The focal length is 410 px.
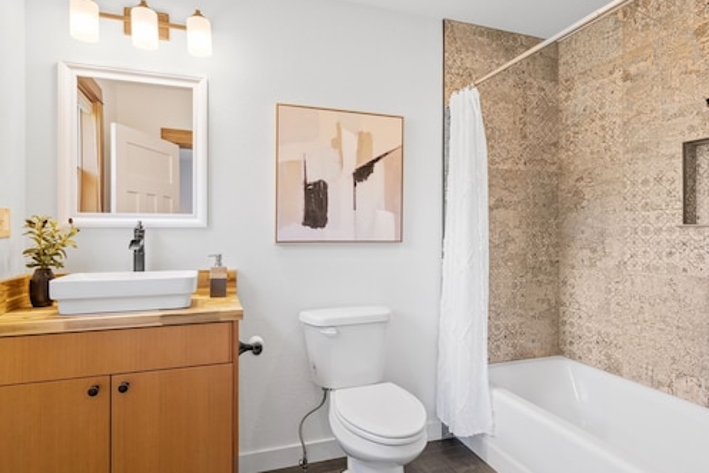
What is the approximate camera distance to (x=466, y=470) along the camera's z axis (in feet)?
6.63

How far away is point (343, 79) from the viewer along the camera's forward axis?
217 centimetres

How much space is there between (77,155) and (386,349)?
1.75 m

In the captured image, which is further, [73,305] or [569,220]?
[569,220]

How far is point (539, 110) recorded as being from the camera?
8.44 feet

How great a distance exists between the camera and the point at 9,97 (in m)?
1.59

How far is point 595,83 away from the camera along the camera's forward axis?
2.36 meters

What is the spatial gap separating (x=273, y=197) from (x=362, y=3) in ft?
3.78

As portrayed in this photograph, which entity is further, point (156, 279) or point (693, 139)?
point (693, 139)

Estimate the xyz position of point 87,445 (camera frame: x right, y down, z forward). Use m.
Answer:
(-0.88, 0.69, 1.36)

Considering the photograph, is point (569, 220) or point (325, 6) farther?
point (569, 220)

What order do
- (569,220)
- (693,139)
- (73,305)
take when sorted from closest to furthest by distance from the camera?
(73,305) < (693,139) < (569,220)

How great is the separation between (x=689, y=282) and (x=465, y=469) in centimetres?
141

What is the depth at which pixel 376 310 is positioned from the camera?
2013 mm

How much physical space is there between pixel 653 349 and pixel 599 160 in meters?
1.06

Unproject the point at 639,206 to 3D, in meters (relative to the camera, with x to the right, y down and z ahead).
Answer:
(1.50, -0.16, 2.11)

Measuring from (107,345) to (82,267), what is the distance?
1.93ft

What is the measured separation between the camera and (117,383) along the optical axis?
4.57 ft

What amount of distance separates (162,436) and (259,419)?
67cm

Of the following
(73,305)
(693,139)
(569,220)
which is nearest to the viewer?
(73,305)

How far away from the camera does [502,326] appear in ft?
8.12

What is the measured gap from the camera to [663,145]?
198cm

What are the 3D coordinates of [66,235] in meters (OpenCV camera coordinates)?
(-1.20, -0.01, 1.73)
